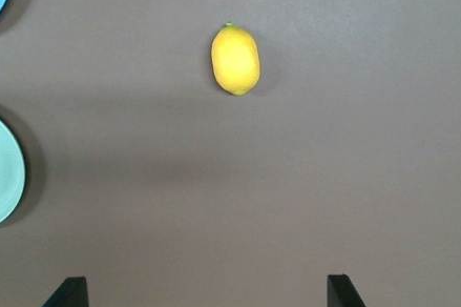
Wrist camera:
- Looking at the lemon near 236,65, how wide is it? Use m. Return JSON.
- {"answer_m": 0.059}
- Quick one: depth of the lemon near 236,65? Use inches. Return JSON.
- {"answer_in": 20.0}
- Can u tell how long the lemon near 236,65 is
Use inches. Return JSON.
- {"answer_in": 3.6}
